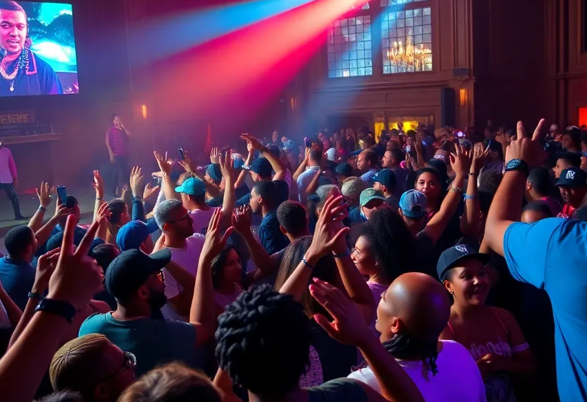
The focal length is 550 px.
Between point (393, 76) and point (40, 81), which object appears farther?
point (393, 76)

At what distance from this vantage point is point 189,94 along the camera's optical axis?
16.9m

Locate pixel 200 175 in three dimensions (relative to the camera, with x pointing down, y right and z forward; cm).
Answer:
(-28, -101, 605)

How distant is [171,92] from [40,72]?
3.85 m

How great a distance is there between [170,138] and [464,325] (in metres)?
14.6

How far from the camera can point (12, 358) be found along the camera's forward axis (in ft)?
4.51

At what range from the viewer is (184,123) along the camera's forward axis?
16638 mm

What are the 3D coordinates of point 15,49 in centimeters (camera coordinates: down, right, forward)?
(-368, -675, 1337)

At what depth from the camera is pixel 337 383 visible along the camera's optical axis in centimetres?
154

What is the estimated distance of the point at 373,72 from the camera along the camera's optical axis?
17.4m

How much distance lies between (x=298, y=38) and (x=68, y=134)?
8.00 m

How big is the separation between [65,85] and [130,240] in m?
12.0

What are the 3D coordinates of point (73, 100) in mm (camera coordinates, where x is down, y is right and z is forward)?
(-2709, -5907, 14834)

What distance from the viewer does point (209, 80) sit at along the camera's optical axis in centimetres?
1739

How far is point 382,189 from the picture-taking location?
4.80 meters

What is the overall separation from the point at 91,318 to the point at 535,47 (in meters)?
15.8

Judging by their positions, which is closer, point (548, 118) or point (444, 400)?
point (444, 400)

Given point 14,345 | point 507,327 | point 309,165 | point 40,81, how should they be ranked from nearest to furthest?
point 14,345 < point 507,327 < point 309,165 < point 40,81

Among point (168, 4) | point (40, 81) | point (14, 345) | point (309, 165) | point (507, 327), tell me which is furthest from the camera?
point (168, 4)

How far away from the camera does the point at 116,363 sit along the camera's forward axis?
1.96 meters

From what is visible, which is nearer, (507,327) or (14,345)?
(14,345)

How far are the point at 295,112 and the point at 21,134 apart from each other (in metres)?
8.44

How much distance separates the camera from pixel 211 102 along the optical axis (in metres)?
17.4
